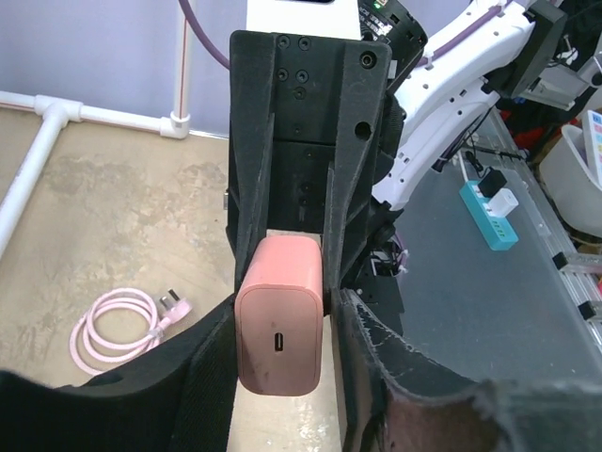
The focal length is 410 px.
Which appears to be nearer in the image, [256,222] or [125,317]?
[256,222]

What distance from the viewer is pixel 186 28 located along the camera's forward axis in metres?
0.591

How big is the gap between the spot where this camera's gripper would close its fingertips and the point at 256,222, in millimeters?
36

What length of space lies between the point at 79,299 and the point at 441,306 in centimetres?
53.8

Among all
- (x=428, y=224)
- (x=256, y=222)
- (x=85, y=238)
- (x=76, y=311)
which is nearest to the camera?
(x=256, y=222)

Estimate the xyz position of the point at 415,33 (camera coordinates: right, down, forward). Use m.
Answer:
(0.077, -0.129, 0.267)

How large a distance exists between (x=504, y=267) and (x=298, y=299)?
2.489 feet

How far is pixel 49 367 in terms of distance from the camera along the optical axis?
46.2 centimetres

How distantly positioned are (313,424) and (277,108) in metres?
0.439

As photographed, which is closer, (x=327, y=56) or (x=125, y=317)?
(x=327, y=56)

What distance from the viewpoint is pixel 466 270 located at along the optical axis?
0.733 m

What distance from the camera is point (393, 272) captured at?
67.8 centimetres

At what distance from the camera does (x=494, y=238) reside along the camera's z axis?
782 millimetres

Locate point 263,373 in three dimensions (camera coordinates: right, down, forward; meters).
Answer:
(-0.012, 0.048, 0.132)

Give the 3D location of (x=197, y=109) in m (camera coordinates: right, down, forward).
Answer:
(-0.200, -0.224, 0.786)

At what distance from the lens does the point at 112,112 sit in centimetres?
70.2

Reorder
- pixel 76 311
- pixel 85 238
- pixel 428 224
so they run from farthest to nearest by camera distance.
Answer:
pixel 428 224 > pixel 85 238 > pixel 76 311

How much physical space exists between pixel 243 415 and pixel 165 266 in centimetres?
23.1

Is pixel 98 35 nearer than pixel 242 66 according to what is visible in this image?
No

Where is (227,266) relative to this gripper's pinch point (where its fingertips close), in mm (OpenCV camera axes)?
(-107, 34, 461)

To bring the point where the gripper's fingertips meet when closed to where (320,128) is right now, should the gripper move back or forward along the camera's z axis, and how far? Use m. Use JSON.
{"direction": "forward", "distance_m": 0.037}

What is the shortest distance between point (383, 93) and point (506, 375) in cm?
60.1

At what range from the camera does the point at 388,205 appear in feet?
1.725

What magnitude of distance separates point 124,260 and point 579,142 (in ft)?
4.218

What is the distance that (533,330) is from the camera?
691 mm

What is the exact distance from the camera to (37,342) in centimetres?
47.5

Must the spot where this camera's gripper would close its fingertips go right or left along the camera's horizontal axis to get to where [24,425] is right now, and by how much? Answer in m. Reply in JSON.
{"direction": "left", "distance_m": 0.028}
